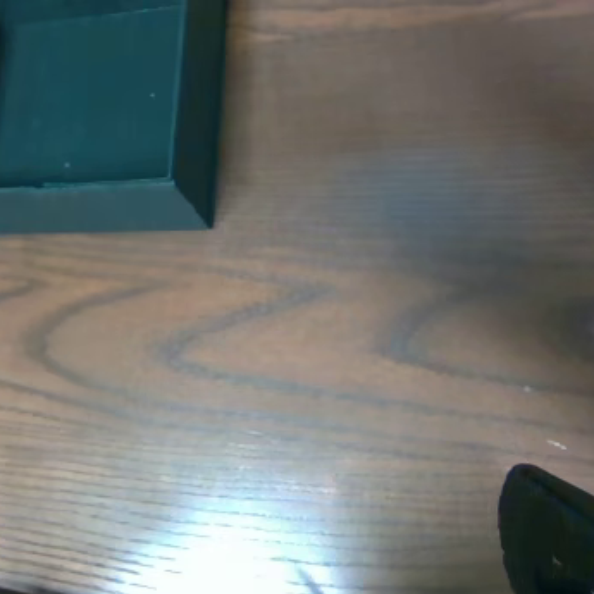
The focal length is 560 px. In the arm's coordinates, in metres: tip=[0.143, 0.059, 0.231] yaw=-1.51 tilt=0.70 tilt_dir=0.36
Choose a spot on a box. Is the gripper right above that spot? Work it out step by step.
Box: at (55, 131)
Spot straight below the gripper: (323, 462)
Error right in the picture ≈ -0.187 m
Error up in the picture ≈ 0.237 m
Picture right, in the arm's axes = (cos(yaw), sin(yaw)) = (cos(-1.51), sin(-1.51)) = (0.061, -0.998)
Picture up, in the arm's axes = (-sin(yaw), cos(yaw)) = (0.998, 0.061)
Move = error right * picture right + error up * picture up = -0.187 * (0.061, -0.998) + 0.237 * (0.998, 0.061) = (0.225, 0.201) m
Goal = tip + move = (0.143, 0.059) + (0.225, 0.201) = (0.368, 0.260) m
Distance to move = sqrt(0.225^2 + 0.201^2) = 0.302 m
Lined up (within 0.02 m)? 0.302 >= 0.02, so no
